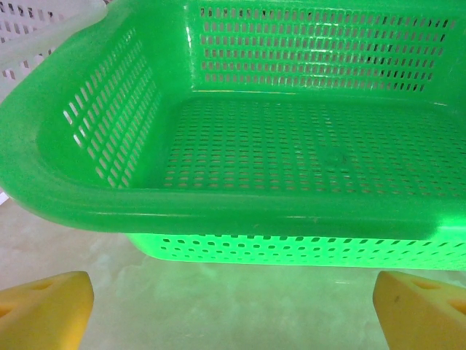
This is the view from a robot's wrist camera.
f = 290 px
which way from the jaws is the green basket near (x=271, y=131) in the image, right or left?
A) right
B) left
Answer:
A
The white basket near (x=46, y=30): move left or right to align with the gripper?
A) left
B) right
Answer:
B
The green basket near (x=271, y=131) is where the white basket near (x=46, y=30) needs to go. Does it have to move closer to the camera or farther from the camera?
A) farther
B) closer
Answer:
A
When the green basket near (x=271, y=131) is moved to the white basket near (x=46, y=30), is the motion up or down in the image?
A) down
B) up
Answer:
B
